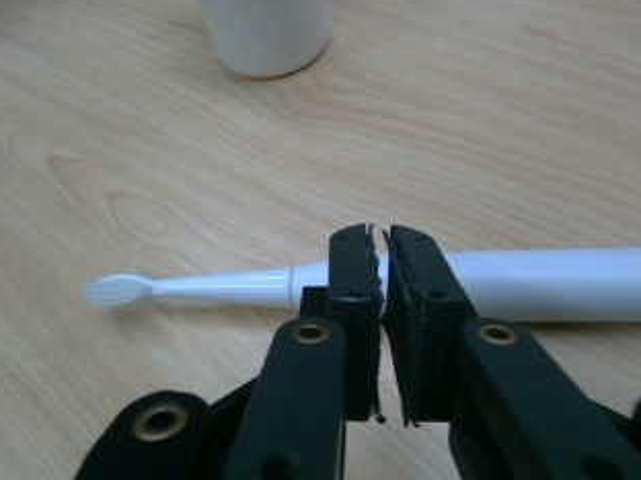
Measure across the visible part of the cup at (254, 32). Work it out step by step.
Real size ≈ 6.8 cm
Edges: (210, 32), (327, 32)
Size in the image = 327 − 210 = 117 px
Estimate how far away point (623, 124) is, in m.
0.212
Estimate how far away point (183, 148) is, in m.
0.240
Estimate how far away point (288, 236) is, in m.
0.196
